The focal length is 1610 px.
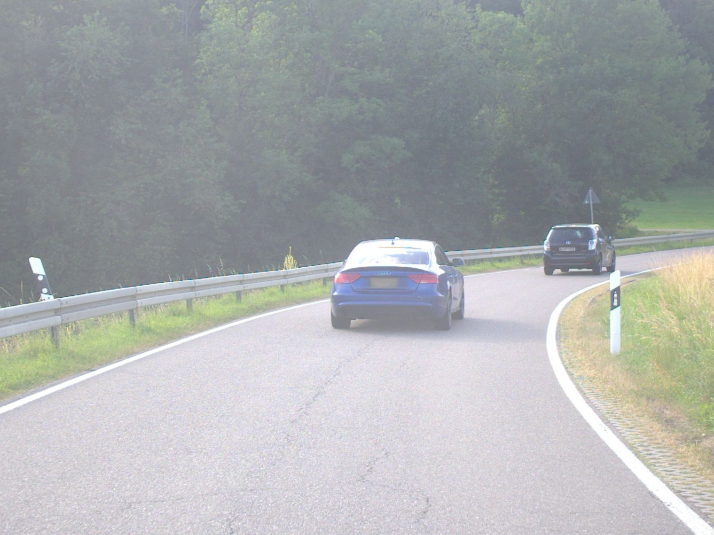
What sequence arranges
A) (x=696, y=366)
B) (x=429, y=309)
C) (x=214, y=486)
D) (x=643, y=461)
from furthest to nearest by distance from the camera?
(x=429, y=309)
(x=696, y=366)
(x=643, y=461)
(x=214, y=486)

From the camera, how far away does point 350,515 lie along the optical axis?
881 cm

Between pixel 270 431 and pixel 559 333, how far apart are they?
1227 cm

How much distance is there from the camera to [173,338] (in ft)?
71.8

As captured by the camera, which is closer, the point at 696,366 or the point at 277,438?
the point at 277,438

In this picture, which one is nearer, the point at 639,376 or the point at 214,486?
the point at 214,486

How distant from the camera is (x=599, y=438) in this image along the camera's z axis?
12.2m

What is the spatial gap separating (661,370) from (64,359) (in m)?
6.49

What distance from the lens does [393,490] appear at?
9647 millimetres

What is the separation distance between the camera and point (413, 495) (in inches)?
371

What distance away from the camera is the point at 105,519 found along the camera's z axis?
8511 mm

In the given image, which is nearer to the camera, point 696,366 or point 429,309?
point 696,366

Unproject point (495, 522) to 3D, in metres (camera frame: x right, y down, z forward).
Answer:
(0.74, 1.36, 8.67)

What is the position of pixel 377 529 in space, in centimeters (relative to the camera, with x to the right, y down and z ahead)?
(10, 135, 836)

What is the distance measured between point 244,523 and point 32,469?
2.35 metres

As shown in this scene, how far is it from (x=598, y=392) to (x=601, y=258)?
113 feet

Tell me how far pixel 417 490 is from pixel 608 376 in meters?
7.86

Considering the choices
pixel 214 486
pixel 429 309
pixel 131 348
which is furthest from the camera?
pixel 429 309

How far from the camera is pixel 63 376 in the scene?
16536 mm

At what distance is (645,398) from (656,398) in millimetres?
116

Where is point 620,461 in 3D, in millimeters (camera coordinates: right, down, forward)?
(1796, 1317, 11032)

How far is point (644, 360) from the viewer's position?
18.1 meters

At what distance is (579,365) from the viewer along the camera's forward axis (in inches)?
731
